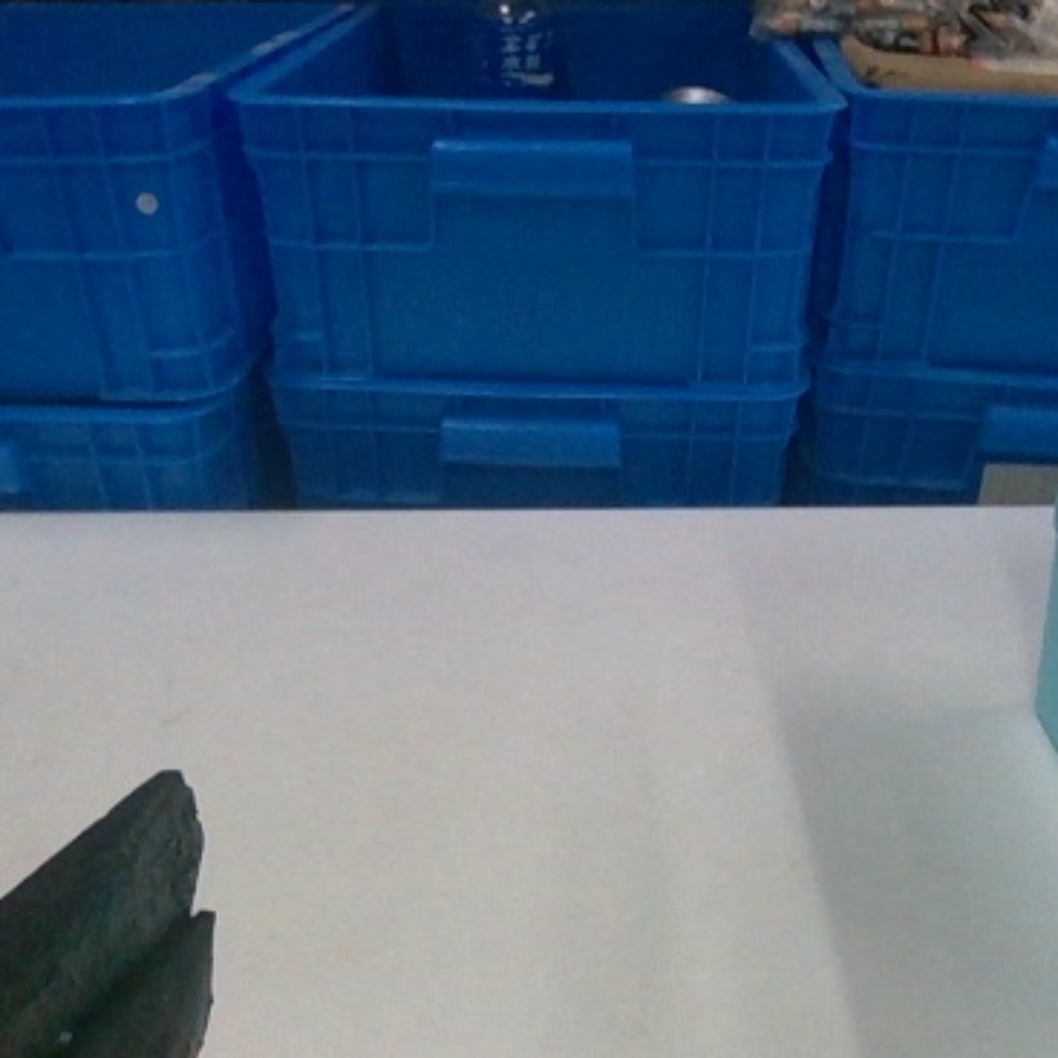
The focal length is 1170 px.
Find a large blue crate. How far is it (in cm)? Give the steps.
Location: (609, 234)
Edges: (263, 191), (817, 191)
Size in pixels = 817 - 263 = 554 px
Actual size: about 28.5 cm
Depth = focal length * actual size / size in pixels = 1170 * 28.5 / 554 = 60.2 cm
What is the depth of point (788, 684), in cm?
50.7
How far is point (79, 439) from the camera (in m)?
0.618
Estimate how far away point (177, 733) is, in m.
0.477
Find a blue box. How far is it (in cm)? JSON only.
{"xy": [1001, 234], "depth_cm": 63.9}
